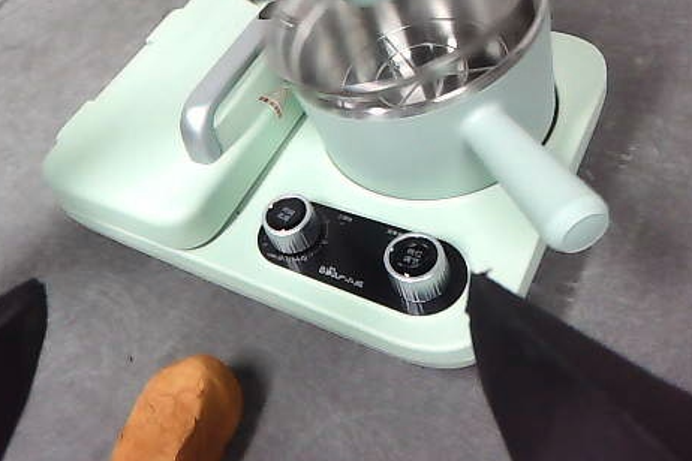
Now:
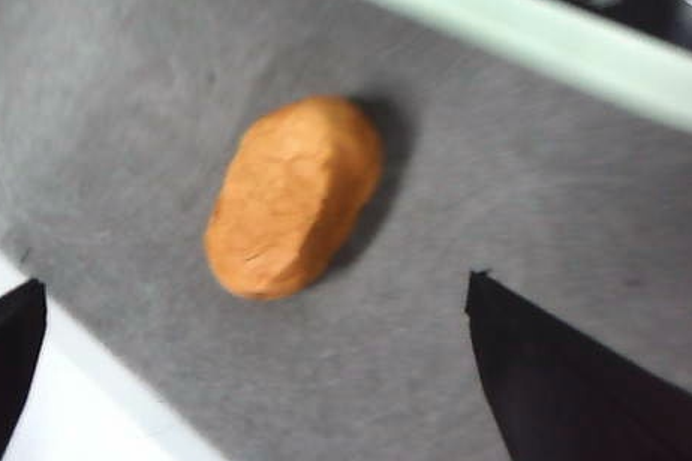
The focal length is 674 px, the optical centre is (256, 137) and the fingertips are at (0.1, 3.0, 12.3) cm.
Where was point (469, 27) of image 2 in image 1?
[293, 305]
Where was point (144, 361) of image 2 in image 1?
out of view
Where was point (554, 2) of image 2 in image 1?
[335, 286]
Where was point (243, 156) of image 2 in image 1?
[146, 395]
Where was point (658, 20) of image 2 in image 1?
[386, 293]
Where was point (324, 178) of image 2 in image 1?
[199, 403]
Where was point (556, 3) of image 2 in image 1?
[335, 287]
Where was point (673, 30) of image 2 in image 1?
[393, 297]
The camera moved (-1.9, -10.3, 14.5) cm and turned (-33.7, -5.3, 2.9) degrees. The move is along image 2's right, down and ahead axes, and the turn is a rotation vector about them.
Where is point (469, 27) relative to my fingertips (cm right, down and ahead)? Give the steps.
Match in image 1: (293, 305)
Lens distortion: small
Without the rotation = (293, 305) rotated by (33.7, 5.3, -2.9) degrees = (358, -109)
Shift in y = -109 - 27 = -136 px
Pixels from centre = -109 - 137 = -246 px
Depth = (focal length × move down - pixels from centre × move ahead) / shift = (674 × (-10.3) - (-246) × 14.5) / (-136) = (-6942.2 - (-3567)) / (-136) = -3375.2 / (-136) = 24.8 cm
Right of the camera = (x - centre x) × depth / focal length = (469 - 256) × 24.8 / 674 = 7.8 cm
Down from the camera = (y - centre y) × depth / focal length = (27 - 137) × 24.8 / 674 = -4.0 cm
Offset = (right, down, depth) - fingertips = (7.8, -4.0, 24.8) - (0.1, 3.0, 12.3) = (7.7, -7.0, 12.5) cm
Between the fingers? no
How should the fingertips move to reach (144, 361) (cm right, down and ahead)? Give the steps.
Match in image 1: out of view, so can't triangulate
Depth by eye ≈ 32.5 cm
Right of the camera = (x - centre x) × depth / focal length = (144 - 256) × 32.5 / 674 = -5.4 cm
Down from the camera = (y - centre y) × depth / focal length = (361 - 137) × 32.5 / 674 = 10.8 cm
Offset = (right, down, depth) - fingertips = (-5.4, 10.8, 32.5) - (0.1, 3.0, 12.3) = (-5.5, 7.8, 20.2) cm
Between the fingers? no
